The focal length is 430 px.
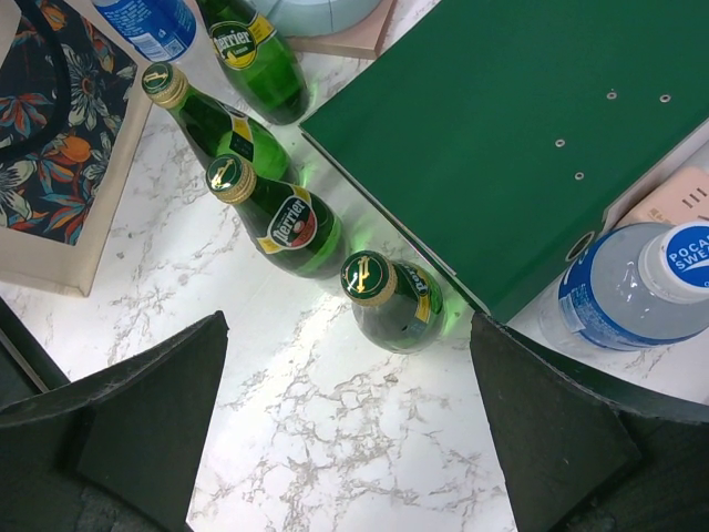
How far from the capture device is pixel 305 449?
1.288ft

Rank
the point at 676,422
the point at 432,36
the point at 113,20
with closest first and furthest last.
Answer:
the point at 676,422 → the point at 113,20 → the point at 432,36

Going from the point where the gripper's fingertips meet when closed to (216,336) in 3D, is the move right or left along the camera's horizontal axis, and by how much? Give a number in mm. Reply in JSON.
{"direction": "left", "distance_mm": 42}

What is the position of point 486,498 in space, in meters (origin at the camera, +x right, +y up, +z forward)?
(0.109, -0.187, 0.347)

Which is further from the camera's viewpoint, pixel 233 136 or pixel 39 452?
pixel 233 136

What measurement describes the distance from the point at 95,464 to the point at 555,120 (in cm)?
36.9

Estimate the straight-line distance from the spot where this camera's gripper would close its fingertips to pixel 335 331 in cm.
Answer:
26.5

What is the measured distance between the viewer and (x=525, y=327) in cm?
36.8

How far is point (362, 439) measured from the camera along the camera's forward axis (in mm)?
382

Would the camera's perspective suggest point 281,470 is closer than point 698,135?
No

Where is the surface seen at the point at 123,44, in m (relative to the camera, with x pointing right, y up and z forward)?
(-0.262, 0.254, 0.490)

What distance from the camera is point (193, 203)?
485mm

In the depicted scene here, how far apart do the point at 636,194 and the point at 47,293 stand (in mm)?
614

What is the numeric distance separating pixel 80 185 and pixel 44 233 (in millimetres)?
63

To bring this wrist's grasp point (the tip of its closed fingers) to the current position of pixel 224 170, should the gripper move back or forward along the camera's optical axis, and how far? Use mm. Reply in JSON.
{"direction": "forward", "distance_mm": 105}

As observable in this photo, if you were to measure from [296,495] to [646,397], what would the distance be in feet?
1.222

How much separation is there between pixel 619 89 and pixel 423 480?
349mm

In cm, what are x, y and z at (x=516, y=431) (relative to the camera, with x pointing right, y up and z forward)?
(4.1, -4.2, 10.9)

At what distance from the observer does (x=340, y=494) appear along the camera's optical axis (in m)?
0.376

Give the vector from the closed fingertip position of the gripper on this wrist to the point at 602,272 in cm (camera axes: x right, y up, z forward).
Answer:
(12.5, 1.8, 6.3)

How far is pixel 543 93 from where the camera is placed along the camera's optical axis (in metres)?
0.355

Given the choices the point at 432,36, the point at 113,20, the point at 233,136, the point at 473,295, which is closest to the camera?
the point at 473,295

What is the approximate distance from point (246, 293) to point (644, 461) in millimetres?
410

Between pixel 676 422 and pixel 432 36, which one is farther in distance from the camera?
pixel 432 36

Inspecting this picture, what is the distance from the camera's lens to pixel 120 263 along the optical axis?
1.613 feet

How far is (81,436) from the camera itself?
0.229 feet

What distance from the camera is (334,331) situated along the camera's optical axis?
1.346 ft
